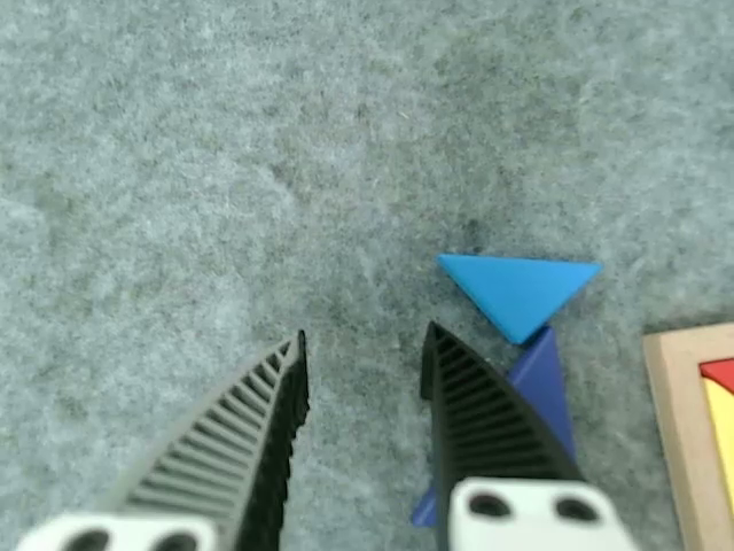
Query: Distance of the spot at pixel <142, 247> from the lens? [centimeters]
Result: 15.6cm
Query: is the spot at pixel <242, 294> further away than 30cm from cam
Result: No
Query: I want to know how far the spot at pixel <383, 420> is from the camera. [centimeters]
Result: 15.0cm
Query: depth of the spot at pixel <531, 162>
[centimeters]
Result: 16.5cm
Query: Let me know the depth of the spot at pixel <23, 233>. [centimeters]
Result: 15.6cm
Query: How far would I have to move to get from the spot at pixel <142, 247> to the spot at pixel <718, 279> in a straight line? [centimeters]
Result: 17.6cm
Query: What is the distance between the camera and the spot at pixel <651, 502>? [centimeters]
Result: 14.9cm
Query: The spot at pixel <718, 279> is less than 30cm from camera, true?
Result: Yes
